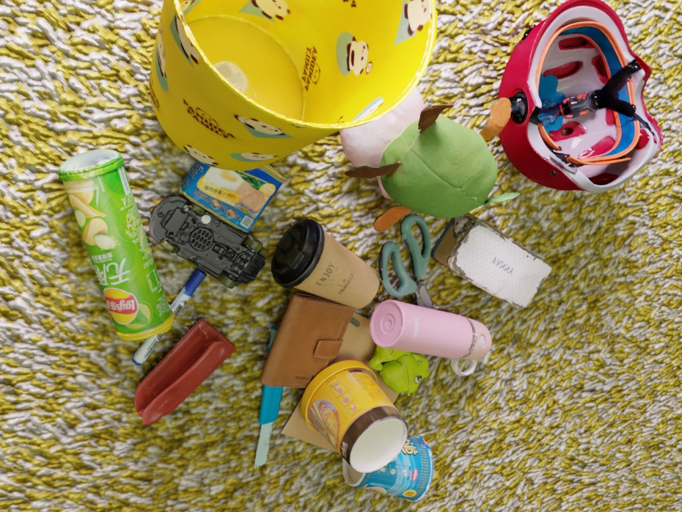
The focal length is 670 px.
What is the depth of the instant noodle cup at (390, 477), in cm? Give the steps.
Edges: (342, 468), (433, 468)
Physical span across the view ≈ 13.6 cm
Span in the image = 433 − 342 = 91 px
Depth = focal length × physical span ÷ span in the image = 670 × 13.6 ÷ 91 = 100.1 cm
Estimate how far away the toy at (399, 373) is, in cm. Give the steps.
Edges: (368, 364), (428, 364)
Physical span across the view ≈ 8.8 cm
Span in the image = 428 − 368 = 60 px
Depth = focal length × physical span ÷ span in the image = 670 × 8.8 ÷ 60 = 98.3 cm
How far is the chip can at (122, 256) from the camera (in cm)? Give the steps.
Edges: (85, 152), (152, 336)
Physical span across the view ≈ 22.5 cm
Span in the image = √((152 − 85)² + (336 − 152)²) = 196 px
Depth = focal length × physical span ÷ span in the image = 670 × 22.5 ÷ 196 = 76.9 cm
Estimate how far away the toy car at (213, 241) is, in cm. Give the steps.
Edges: (152, 210), (260, 271)
Physical span across the view ≈ 15.1 cm
Span in the image = √((260 − 152)² + (271 − 210)²) = 124 px
Depth = focal length × physical span ÷ span in the image = 670 × 15.1 ÷ 124 = 81.6 cm
